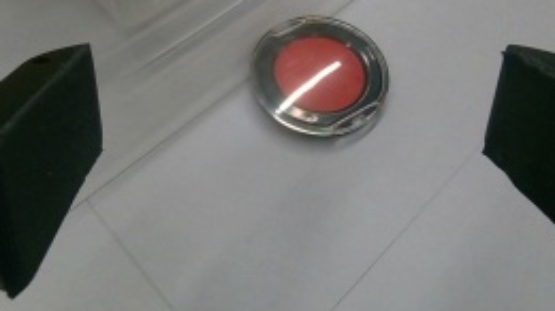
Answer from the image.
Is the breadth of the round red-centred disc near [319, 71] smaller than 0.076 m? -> yes
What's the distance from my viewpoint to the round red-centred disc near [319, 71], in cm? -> 21 cm
